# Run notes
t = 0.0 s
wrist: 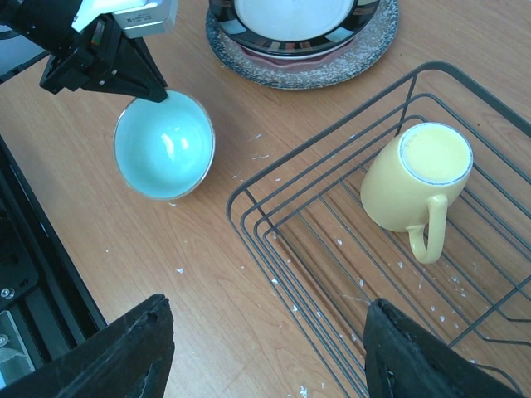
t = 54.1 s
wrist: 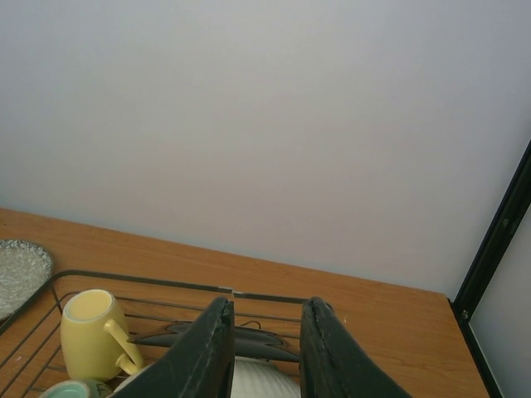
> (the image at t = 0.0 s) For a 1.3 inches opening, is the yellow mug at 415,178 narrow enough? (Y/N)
N
